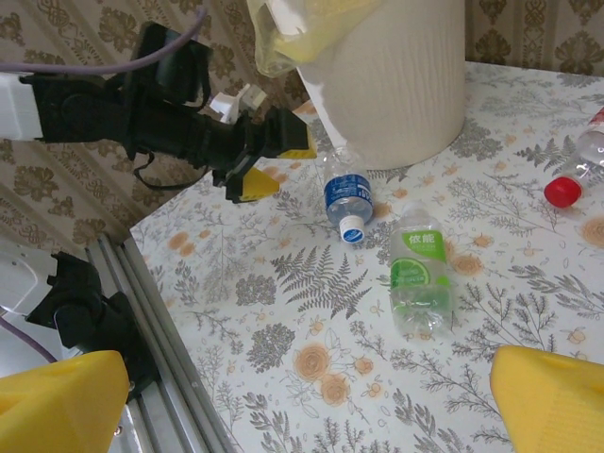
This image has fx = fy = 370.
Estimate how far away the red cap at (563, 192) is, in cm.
38.2
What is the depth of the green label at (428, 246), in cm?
38.0
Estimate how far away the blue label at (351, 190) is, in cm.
48.5
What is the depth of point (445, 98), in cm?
50.3
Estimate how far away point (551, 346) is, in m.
0.33
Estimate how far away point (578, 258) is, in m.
0.37
